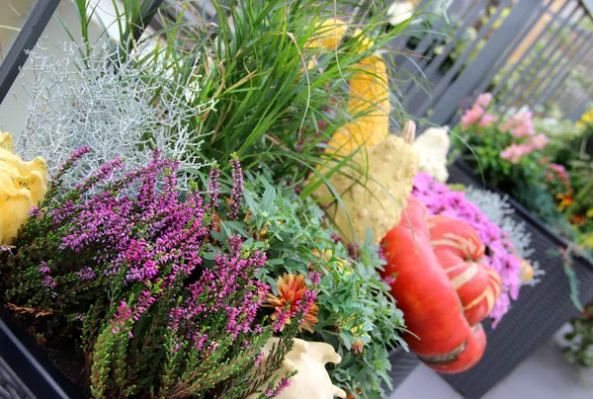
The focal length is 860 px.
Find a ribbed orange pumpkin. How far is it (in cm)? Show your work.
Location: (430, 295)
Edges: (408, 200), (456, 370)
Size in the image = √((456 - 408)² + (370 - 200)²) = 177 px
True size ≈ 17.6 cm
Distance = focal length × true size / size in the image = 860 × 17.6 / 177 = 85.5 cm
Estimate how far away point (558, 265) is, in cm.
132.4
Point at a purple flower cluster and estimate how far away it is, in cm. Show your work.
Location: (485, 231)
Edges: (422, 172), (517, 296)
Size in the image = √((517 - 422)² + (296 - 172)²) = 156 px
True size ≈ 19.9 cm
Distance = focal length × true size / size in the image = 860 × 19.9 / 156 = 109.7 cm
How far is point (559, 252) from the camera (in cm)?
132.5
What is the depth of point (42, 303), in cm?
58.5
